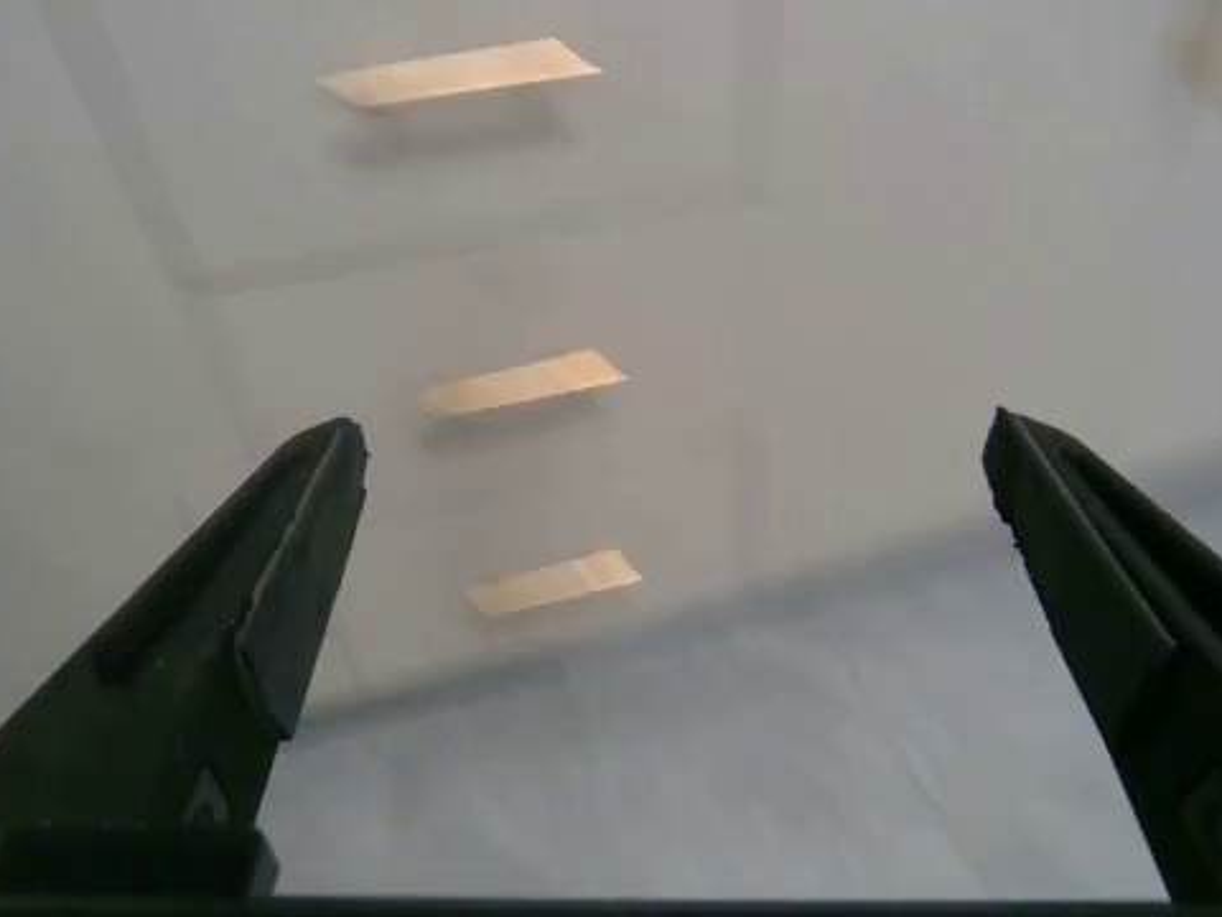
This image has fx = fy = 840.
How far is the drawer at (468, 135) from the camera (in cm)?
57.7
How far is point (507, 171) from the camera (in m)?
0.602
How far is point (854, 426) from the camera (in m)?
0.881
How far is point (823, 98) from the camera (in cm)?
64.3
